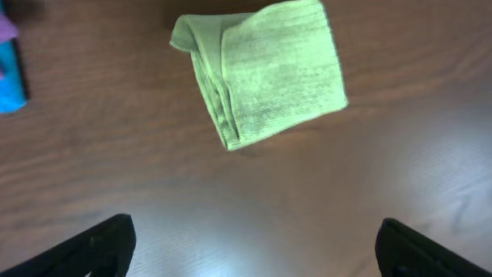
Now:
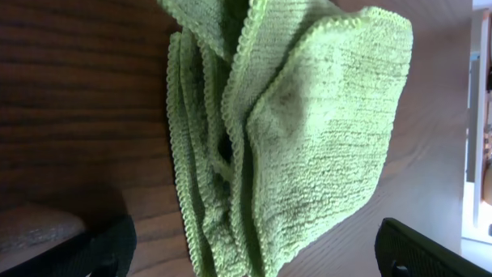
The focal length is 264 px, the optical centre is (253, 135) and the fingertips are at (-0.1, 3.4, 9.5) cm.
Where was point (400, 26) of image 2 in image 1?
[296, 5]
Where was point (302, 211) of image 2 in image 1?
[264, 115]
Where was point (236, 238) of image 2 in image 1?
[230, 126]
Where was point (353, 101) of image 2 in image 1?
[289, 52]
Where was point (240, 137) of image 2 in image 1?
[219, 86]
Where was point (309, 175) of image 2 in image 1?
[269, 97]
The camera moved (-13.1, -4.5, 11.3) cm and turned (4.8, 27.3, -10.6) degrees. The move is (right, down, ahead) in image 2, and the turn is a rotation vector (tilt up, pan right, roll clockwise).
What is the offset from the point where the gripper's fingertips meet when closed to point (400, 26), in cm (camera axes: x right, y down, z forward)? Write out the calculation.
In image 1: (296, 5)
Lens distortion: small
Corrected for the turn = (296, 5) rotated by (-4.8, -27.3, 10.6) degrees = (190, 28)
Shift in x = 190 - 400 = -210 px
Pixels from centre = 190 - 253 = -63 px
Depth = (focal length * move right - pixels from centre * move ahead) / shift = (264 * (-13.1) - (-63) * 11.3) / (-210) = (-3458.4 - (-711.9)) / (-210) = -2746.5 / (-210) = 13.1 cm
Right of the camera = (x - centre x) * depth / focal length = (400 - 253) * 13.1 / 264 = 7.3 cm
Down from the camera = (y - centre y) * depth / focal length = (26 - 135) * 13.1 / 264 = -5.4 cm
Offset = (right, down, depth) - fingertips = (7.3, -5.4, 13.1) - (-0.1, 3.4, 9.5) = (7.4, -8.8, 3.6) cm
Between the fingers? no
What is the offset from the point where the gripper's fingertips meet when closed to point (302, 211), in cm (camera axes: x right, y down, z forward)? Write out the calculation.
In image 1: (264, 115)
Lens distortion: small
Corrected for the turn = (264, 115) rotated by (-4.8, -27.3, 10.6) degrees = (133, 127)
Shift in x = 133 - 302 = -169 px
Pixels from centre = 133 - 253 = -120 px
Depth = (focal length * move right - pixels from centre * move ahead) / shift = (264 * (-13.1) - (-120) * 11.3) / (-169) = (-3458.4 - (-1356)) / (-169) = -2102.4 / (-169) = 12.4 cm
Right of the camera = (x - centre x) * depth / focal length = (302 - 253) * 12.4 / 264 = 2.3 cm
Down from the camera = (y - centre y) * depth / focal length = (211 - 135) * 12.4 / 264 = 3.6 cm
Offset = (right, down, depth) - fingertips = (2.3, 3.6, 12.4) - (-0.1, 3.4, 9.5) = (2.4, 0.2, 2.9) cm
Between the fingers? no
